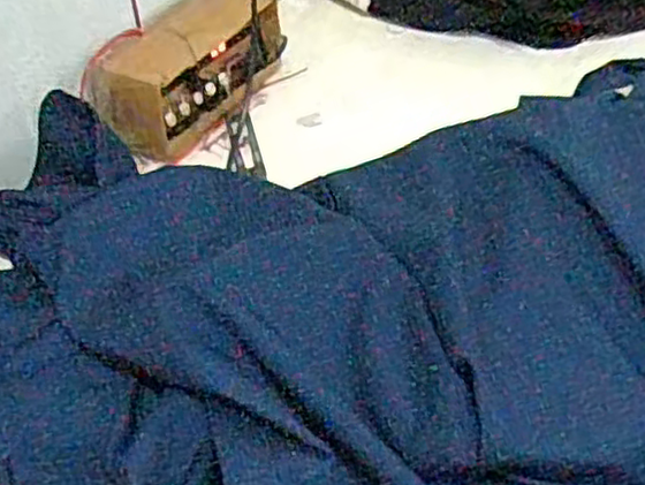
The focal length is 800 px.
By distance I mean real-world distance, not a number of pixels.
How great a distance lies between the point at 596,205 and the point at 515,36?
14.00 inches

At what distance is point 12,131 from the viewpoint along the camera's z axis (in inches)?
23.56

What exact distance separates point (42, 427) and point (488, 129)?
0.352 m

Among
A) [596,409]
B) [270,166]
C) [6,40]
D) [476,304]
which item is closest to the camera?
[596,409]

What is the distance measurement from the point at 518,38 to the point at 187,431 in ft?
1.782

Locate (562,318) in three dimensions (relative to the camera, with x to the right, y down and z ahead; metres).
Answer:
(0.135, 0.043, 0.456)

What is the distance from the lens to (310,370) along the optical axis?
0.450 meters

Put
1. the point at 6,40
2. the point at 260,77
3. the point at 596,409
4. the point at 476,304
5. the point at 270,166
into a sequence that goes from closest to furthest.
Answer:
the point at 596,409
the point at 476,304
the point at 6,40
the point at 270,166
the point at 260,77

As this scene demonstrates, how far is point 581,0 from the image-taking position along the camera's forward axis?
78.9 cm

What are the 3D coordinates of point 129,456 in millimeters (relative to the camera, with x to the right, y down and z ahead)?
(-105, 117, 430)

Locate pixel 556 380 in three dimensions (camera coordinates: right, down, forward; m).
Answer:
(0.127, 0.075, 0.439)

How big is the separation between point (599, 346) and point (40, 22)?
45.1 cm

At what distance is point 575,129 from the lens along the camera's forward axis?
1.821ft

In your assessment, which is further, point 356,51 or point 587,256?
point 356,51

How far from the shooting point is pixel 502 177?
524 mm

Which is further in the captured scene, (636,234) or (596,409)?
(636,234)

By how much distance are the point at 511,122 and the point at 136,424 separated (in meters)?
0.325

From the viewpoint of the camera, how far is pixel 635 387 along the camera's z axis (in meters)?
0.430

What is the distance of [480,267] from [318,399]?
0.130 meters

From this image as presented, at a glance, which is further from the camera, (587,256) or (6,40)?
(6,40)

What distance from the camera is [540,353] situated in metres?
0.448

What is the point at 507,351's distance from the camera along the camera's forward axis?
1.480ft

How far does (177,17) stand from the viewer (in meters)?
0.680
